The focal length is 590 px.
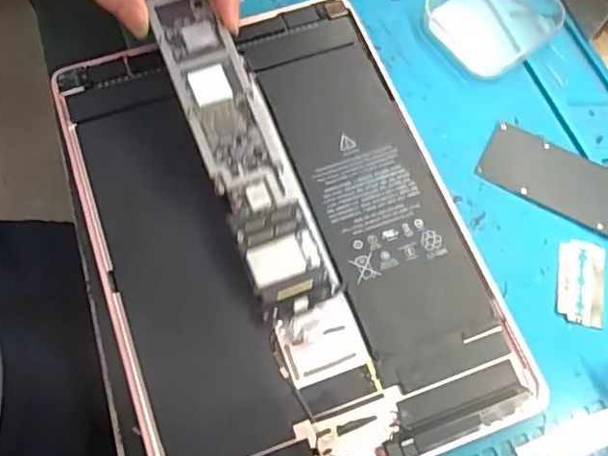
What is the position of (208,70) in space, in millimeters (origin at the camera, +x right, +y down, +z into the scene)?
(-47, -78, 296)

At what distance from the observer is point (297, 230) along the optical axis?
28.2 cm

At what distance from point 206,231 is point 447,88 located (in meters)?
0.155

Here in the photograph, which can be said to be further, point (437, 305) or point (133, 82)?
point (133, 82)

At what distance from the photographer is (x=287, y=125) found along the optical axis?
12.45 inches

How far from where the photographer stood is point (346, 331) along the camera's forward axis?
278 millimetres

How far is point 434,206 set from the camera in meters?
0.302

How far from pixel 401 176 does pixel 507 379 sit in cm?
11.2

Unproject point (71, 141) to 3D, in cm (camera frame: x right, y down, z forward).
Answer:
(-12.2, -4.5, 31.0)

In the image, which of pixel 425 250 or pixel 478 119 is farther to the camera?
pixel 478 119

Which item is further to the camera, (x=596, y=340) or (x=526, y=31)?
(x=526, y=31)

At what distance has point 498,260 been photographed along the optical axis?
11.55 inches

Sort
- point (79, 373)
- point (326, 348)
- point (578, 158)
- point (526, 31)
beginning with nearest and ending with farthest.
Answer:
point (326, 348) → point (578, 158) → point (526, 31) → point (79, 373)

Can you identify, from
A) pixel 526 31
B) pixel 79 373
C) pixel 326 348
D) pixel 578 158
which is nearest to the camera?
pixel 326 348

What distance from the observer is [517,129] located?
32.0cm

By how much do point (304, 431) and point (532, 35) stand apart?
0.254 meters

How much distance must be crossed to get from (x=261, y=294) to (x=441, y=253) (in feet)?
0.299

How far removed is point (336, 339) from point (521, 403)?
0.087 meters

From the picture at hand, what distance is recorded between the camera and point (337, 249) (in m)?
0.290

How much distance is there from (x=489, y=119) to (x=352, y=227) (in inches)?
3.92

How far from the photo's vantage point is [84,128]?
312 mm

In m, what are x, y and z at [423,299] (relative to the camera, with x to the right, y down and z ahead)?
(0.057, 0.034, 0.283)

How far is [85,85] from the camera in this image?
0.321 metres
